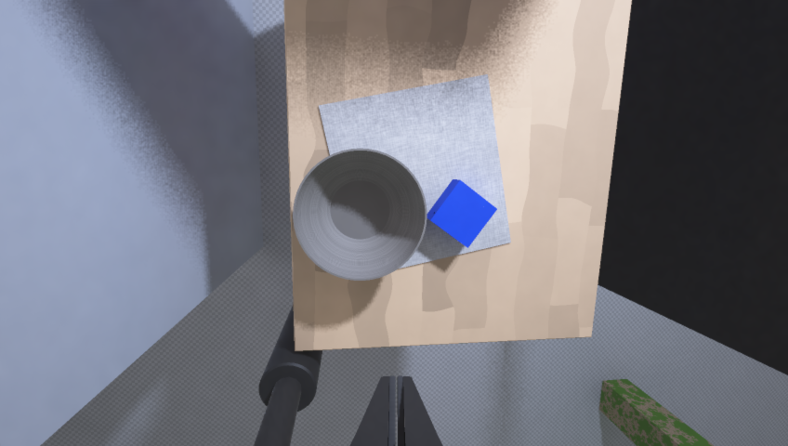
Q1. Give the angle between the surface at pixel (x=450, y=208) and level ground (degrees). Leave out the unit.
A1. 0

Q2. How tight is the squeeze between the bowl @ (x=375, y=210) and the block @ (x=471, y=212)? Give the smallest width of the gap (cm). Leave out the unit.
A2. 2.5

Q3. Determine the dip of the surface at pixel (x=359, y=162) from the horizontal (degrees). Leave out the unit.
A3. 57

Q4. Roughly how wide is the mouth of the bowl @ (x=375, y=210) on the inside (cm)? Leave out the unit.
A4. 17.4

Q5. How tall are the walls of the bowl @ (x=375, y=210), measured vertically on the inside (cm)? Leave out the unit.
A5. 6.8

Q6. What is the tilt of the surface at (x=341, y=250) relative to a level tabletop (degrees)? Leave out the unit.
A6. 52

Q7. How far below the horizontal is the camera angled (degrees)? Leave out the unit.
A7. 78

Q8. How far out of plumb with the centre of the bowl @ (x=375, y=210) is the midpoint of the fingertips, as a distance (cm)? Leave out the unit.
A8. 0.7

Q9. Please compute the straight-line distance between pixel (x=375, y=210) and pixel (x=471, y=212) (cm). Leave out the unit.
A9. 14.5

